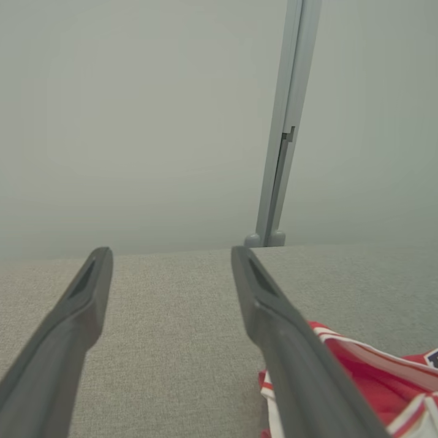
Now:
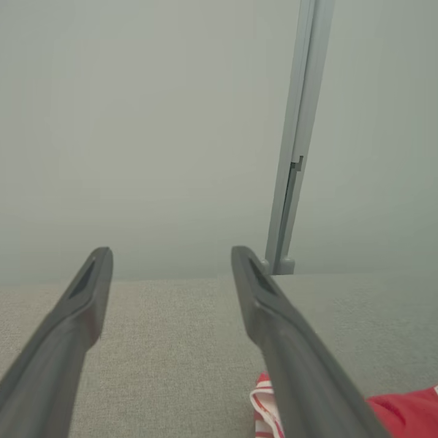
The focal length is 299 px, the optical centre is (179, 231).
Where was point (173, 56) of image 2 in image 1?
[158, 18]
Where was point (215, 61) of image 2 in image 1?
[203, 23]
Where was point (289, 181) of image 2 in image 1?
[280, 151]
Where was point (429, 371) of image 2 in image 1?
[417, 337]
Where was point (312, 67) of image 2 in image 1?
[305, 30]
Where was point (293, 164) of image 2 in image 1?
[285, 135]
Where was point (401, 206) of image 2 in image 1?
[392, 177]
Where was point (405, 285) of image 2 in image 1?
[394, 254]
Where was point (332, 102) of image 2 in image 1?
[325, 68]
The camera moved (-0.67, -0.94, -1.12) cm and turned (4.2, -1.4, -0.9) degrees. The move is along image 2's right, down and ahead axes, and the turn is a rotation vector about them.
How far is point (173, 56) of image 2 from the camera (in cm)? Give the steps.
In image 1: (158, 18)
Lens distortion: small
Corrected for the turn = (158, 18) rotated by (-4.2, 1.4, 0.9) degrees = (169, 49)
Parallax in y = 49 − 56 = -7 px, too small to triangulate
Depth by eye ≈ 59.0 cm
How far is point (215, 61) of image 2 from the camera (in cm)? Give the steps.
In image 1: (203, 23)
Lens distortion: small
Corrected for the turn = (203, 23) rotated by (-4.2, 1.4, 0.9) degrees = (212, 54)
Parallax in y = 54 − 61 = -7 px, too small to triangulate
Depth by eye ≈ 60.2 cm
